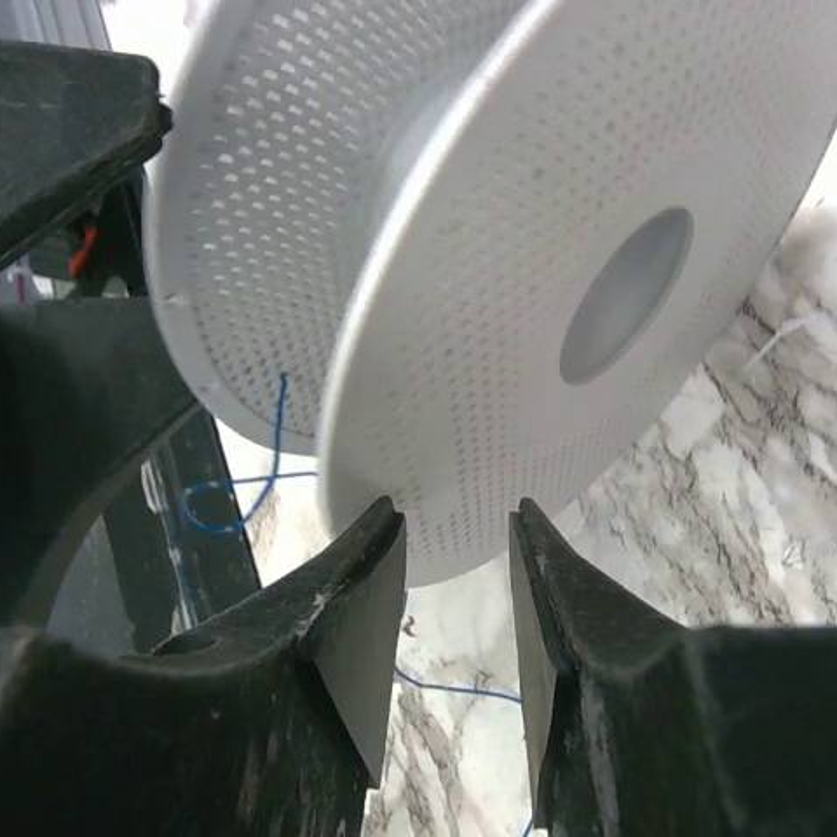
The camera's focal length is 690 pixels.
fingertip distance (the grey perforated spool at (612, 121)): 0.084 m
